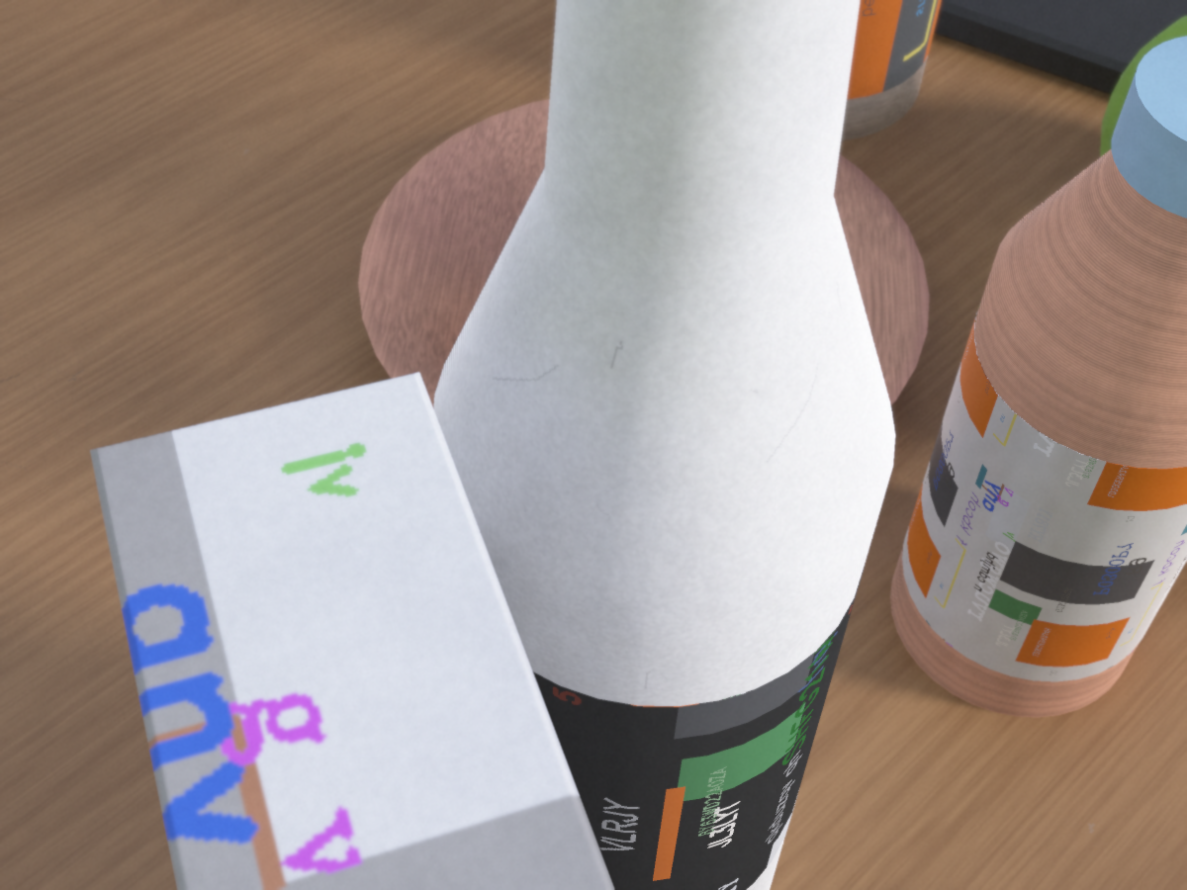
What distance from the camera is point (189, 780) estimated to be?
0.454ft

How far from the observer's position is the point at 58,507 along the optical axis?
0.363 metres

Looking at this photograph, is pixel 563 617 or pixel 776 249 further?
pixel 563 617

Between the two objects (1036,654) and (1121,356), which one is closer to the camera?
(1121,356)

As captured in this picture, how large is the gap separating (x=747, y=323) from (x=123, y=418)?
0.813ft

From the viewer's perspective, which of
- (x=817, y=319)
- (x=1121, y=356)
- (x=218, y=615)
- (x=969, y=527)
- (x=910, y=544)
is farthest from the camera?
(x=910, y=544)

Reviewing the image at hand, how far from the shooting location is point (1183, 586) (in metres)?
0.360

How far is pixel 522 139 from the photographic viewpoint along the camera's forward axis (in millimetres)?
426

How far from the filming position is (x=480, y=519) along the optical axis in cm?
19.3

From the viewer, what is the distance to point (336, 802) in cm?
13.8

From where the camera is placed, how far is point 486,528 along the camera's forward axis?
193 mm

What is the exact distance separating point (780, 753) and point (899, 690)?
0.117 meters

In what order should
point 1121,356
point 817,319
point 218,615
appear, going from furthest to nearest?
point 1121,356, point 817,319, point 218,615

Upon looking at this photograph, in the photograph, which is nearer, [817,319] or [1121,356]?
[817,319]

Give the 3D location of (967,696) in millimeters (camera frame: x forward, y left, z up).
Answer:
(338, -80, -54)

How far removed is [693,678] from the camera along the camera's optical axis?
201 millimetres

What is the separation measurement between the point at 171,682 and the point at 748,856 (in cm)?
13.6

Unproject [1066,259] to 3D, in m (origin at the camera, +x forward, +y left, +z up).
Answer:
(0.261, -0.078, 0.030)

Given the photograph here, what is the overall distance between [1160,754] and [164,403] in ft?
0.788

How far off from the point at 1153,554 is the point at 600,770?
127 millimetres

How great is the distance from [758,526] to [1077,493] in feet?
0.382

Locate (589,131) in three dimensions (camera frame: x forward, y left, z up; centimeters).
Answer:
(15.7, 0.0, 3.1)

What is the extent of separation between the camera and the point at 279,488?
159 millimetres
